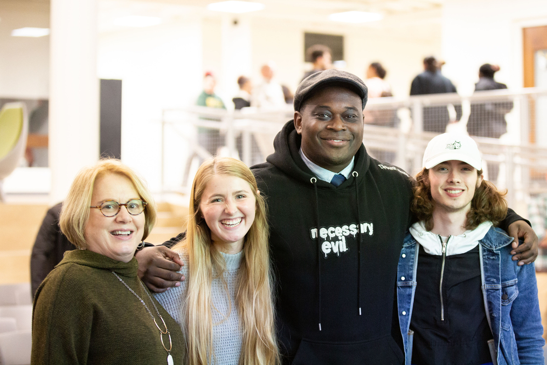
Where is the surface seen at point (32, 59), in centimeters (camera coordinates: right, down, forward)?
(-290, -147, 731)

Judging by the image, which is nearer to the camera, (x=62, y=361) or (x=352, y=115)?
(x=62, y=361)

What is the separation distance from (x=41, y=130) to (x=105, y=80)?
14.0 feet

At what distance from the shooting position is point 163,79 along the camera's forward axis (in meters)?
13.7

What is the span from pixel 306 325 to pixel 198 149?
5475 millimetres

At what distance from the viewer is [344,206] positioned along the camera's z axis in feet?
7.66

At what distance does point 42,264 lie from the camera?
3424mm

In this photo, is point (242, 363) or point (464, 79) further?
point (464, 79)

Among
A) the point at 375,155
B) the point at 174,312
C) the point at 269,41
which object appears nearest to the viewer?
the point at 174,312

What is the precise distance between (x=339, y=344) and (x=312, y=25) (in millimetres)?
12453

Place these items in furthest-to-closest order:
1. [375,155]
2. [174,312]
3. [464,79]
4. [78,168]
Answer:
[464,79] → [375,155] → [78,168] → [174,312]

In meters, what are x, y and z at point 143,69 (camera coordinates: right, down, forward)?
(-3.01, -2.61, 14.05)

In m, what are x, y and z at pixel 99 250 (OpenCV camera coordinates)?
(-0.52, 0.20, 1.82)

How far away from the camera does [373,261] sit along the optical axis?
2311mm

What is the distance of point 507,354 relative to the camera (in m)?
2.24

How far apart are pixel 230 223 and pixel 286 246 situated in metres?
0.26

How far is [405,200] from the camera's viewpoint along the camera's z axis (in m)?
2.46

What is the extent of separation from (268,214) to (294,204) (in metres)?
0.11

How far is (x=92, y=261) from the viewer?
1773 millimetres

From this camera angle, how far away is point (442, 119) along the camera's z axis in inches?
238

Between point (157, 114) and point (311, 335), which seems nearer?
point (311, 335)

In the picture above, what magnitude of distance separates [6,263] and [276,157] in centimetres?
435

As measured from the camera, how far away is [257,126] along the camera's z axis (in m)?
7.05
